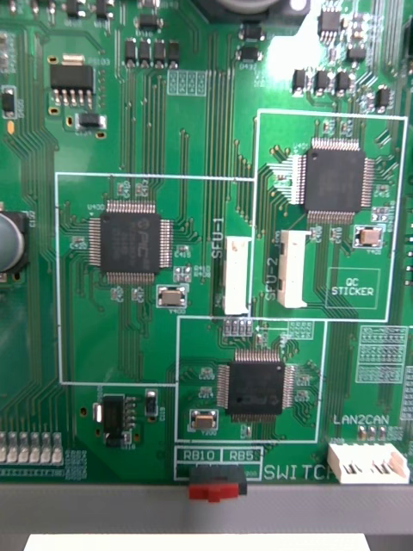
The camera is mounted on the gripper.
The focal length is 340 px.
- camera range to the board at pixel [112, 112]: 5 cm
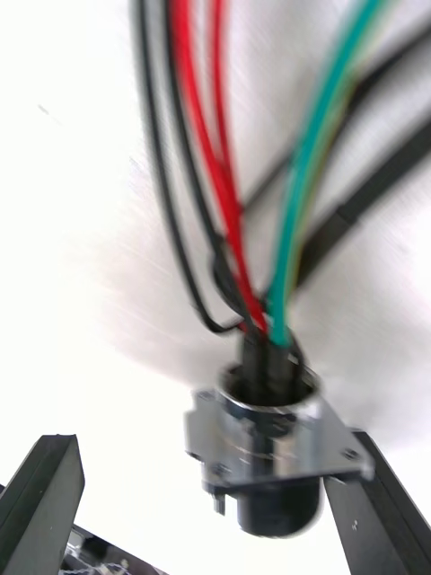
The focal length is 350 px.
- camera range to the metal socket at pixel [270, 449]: 8 cm
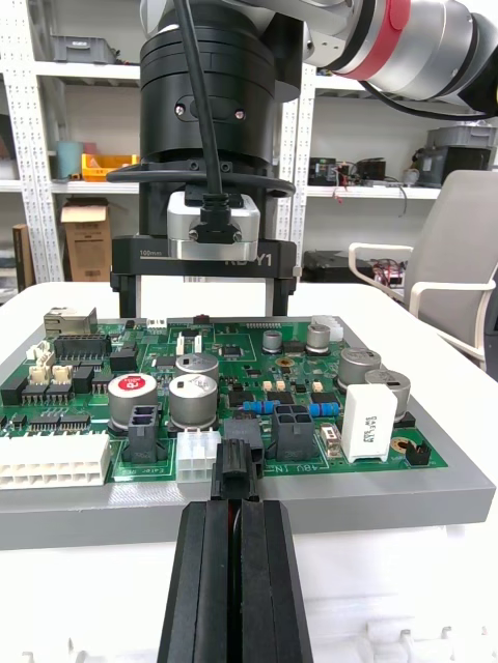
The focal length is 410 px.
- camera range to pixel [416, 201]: 272 cm
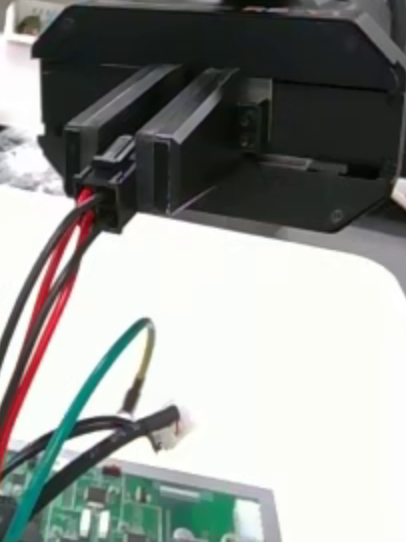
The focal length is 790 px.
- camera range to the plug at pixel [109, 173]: 18 cm
